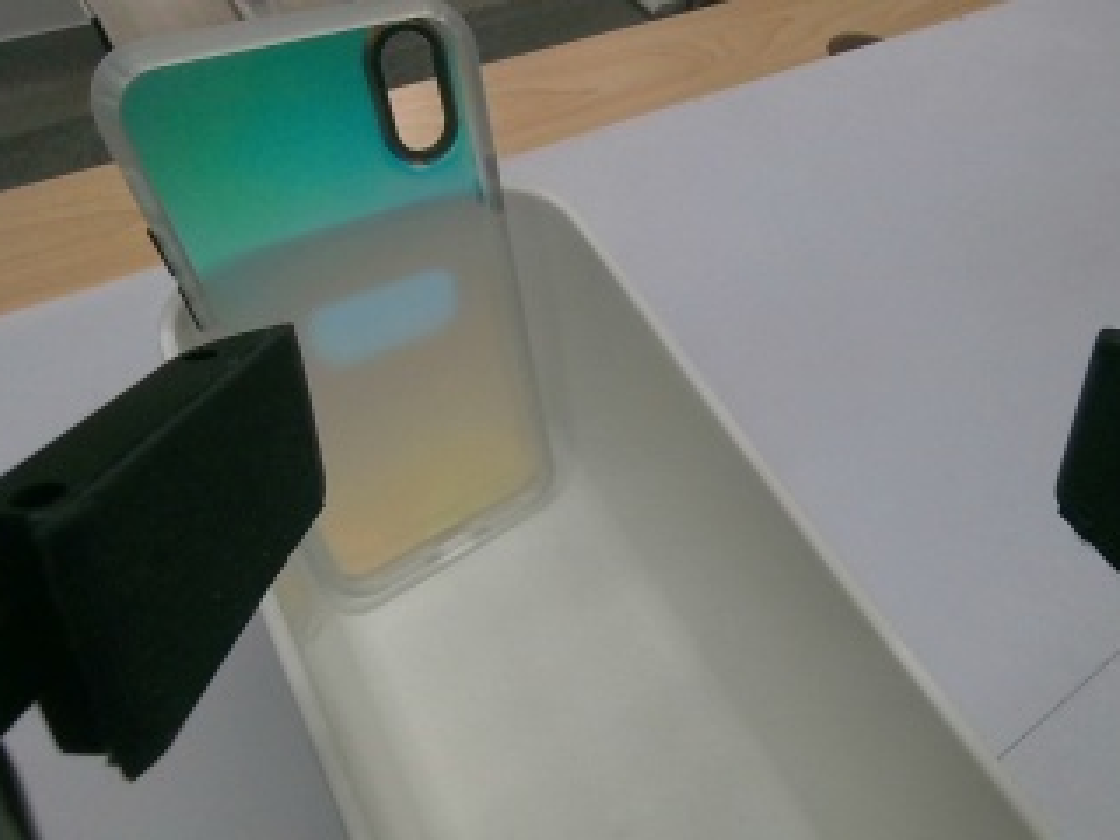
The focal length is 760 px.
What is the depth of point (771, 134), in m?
0.373
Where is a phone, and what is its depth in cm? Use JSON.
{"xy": [327, 222], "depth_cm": 17.1}
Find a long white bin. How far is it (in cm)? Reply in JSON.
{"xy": [638, 677], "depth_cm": 21.9}
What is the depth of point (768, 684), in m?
0.195
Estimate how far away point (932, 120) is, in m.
0.395
